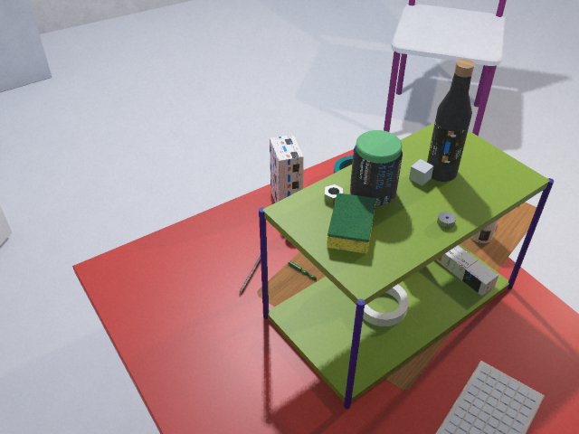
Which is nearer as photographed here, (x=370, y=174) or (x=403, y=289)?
(x=370, y=174)

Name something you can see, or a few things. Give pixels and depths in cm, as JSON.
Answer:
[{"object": "block", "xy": [421, 172], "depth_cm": 113.7}, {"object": "gear", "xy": [446, 220], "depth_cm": 106.8}]

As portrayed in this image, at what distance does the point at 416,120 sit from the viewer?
2.91 metres

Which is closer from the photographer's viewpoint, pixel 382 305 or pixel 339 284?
pixel 339 284

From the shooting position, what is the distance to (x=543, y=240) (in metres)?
2.35

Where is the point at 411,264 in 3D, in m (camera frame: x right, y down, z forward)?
(0.199, 0.078, 1.011)

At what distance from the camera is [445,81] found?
3160 millimetres

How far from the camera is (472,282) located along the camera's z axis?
53.03 inches

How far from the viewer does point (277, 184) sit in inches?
59.36

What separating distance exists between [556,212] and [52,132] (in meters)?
2.21

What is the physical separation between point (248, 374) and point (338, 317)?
22.4 cm

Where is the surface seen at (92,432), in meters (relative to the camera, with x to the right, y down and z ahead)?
(-0.565, 0.620, 1.780)

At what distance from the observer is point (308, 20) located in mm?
3648

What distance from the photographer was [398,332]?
1273mm

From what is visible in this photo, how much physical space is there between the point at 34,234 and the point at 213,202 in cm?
68.7

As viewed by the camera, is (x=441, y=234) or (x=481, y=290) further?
(x=481, y=290)

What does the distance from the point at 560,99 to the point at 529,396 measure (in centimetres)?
226.4

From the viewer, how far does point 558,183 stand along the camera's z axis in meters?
2.59
